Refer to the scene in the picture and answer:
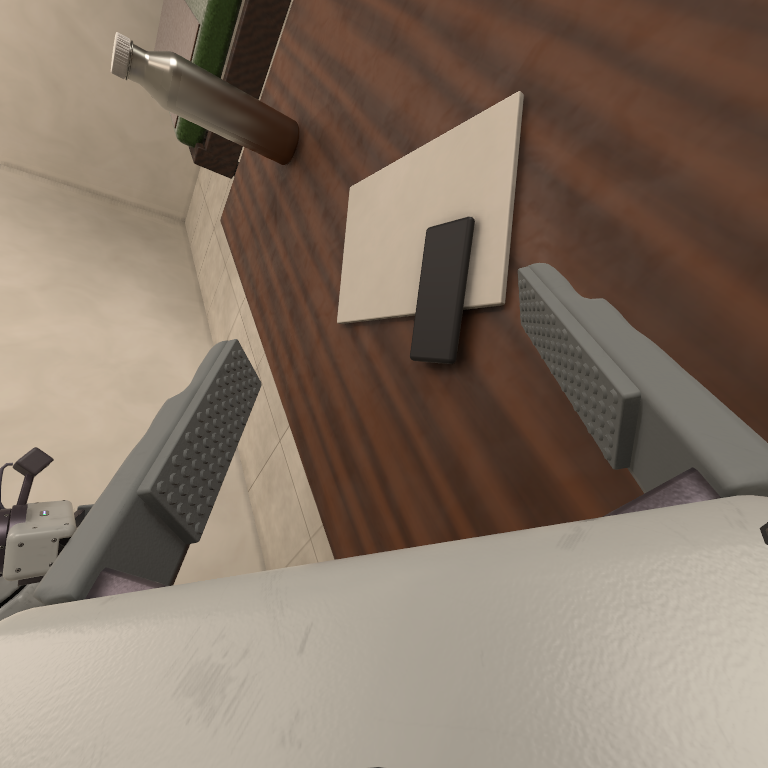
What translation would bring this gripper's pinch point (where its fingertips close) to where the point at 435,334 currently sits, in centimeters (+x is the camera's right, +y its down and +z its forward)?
(5.3, -2.9, 24.2)

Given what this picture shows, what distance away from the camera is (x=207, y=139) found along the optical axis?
2.183 metres

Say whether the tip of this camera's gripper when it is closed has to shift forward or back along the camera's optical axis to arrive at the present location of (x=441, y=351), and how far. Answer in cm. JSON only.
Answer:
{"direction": "forward", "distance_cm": 23.4}

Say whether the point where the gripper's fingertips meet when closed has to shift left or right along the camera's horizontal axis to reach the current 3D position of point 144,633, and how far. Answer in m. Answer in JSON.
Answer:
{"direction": "left", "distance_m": 0.027}

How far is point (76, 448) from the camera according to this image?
219.3 centimetres

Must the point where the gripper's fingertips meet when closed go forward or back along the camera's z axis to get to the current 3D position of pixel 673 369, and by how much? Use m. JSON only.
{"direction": "back", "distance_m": 0.069}

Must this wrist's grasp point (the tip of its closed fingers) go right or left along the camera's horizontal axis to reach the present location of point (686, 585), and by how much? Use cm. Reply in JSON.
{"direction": "right", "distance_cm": 3.1}

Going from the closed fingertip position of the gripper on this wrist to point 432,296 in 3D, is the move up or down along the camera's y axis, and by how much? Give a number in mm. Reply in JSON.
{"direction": "up", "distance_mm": 68}

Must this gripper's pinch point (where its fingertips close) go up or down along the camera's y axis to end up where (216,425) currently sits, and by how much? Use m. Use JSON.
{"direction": "down", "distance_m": 0.032}

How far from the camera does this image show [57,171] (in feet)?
12.227

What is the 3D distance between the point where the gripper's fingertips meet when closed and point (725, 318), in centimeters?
22.5

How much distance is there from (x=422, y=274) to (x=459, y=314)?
68 millimetres

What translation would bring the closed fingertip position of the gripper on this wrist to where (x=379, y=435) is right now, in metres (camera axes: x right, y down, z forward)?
(-0.003, 0.080, 0.322)

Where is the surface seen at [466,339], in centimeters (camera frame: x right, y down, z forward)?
(7.9, -4.3, 38.0)

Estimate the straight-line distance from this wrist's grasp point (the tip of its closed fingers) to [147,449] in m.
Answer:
0.082

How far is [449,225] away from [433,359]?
13.1 centimetres

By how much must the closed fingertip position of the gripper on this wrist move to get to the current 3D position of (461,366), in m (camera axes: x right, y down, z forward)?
(0.077, 0.003, 0.237)

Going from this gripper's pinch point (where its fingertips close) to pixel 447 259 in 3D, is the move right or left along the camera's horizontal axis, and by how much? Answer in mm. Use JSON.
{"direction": "right", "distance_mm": 64}

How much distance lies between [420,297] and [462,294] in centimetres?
5.2

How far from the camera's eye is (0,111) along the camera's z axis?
3294 mm
